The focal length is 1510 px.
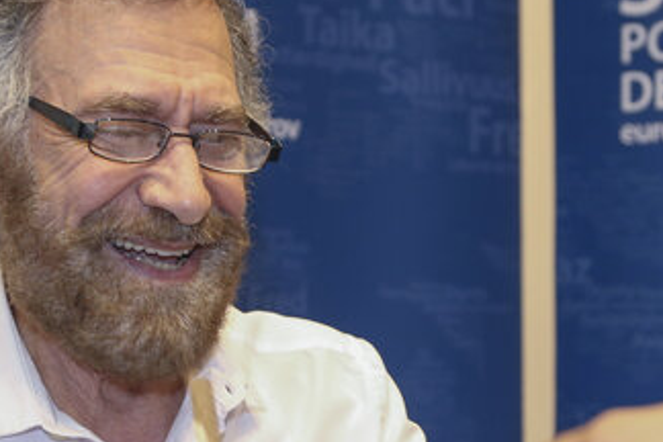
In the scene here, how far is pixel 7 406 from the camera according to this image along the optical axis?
184cm

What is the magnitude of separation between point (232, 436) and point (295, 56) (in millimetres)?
1306

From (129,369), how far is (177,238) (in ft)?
0.61

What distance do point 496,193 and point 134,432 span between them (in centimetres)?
162

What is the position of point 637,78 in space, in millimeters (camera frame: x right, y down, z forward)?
(681, -317, 3350)

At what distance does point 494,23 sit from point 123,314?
173cm

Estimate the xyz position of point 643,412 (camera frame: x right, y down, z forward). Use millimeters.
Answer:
(151, 92, 719)

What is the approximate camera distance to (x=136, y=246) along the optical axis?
197cm

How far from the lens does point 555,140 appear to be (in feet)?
11.5

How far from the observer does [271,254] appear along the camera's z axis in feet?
10.0

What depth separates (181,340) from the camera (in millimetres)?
1905

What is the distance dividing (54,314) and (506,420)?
1.70m

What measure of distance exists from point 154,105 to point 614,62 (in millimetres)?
1706

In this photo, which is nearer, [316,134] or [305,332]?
[305,332]

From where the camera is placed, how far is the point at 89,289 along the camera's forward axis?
6.26ft

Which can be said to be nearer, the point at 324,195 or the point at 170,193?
the point at 170,193

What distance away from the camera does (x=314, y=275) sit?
312 centimetres

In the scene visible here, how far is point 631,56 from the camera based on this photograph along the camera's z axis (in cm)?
336

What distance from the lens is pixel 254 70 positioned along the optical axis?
7.12ft

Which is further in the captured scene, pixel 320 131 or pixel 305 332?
pixel 320 131

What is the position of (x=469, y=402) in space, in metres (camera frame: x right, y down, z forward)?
(0.31, 0.40, 3.33)
